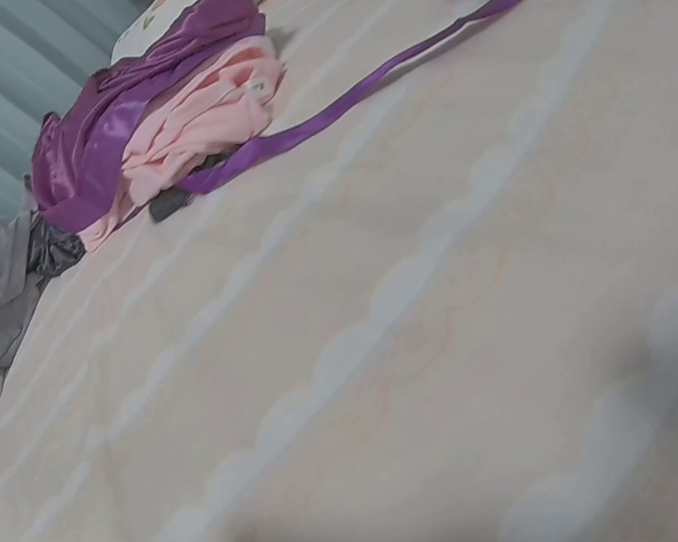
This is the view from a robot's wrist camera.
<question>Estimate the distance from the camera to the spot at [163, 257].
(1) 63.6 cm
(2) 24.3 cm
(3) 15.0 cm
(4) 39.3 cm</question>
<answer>(2) 24.3 cm</answer>
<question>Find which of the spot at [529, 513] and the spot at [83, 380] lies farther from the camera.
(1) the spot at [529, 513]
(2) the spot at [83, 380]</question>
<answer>(2) the spot at [83, 380]</answer>
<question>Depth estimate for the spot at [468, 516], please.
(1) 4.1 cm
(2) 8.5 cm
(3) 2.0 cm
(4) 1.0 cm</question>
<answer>(2) 8.5 cm</answer>
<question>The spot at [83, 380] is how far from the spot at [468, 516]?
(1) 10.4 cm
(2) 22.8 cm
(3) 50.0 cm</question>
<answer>(2) 22.8 cm</answer>
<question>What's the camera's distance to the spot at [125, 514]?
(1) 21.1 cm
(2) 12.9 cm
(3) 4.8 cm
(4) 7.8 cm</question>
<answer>(2) 12.9 cm</answer>
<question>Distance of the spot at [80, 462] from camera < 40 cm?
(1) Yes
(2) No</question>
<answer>(1) Yes</answer>
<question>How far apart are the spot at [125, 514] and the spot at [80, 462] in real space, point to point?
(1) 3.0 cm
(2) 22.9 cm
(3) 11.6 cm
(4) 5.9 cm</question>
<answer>(4) 5.9 cm</answer>
